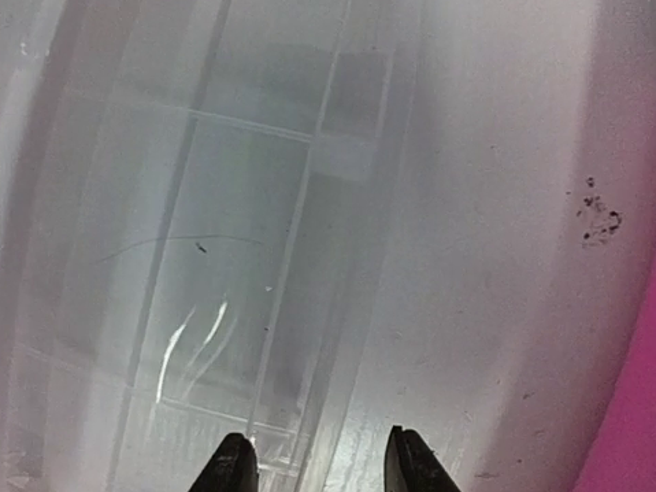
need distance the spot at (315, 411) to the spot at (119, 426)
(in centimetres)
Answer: Estimated: 6.5 centimetres.
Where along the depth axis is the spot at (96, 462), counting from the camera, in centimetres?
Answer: The spot at (96, 462) sits about 13.8 centimetres away.
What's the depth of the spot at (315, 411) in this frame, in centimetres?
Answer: 13.2 centimetres, roughly.
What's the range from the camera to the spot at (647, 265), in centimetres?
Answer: Close to 12.4 centimetres.
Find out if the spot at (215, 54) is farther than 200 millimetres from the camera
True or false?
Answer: False.
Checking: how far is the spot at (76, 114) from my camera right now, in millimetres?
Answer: I'd say 129 millimetres.
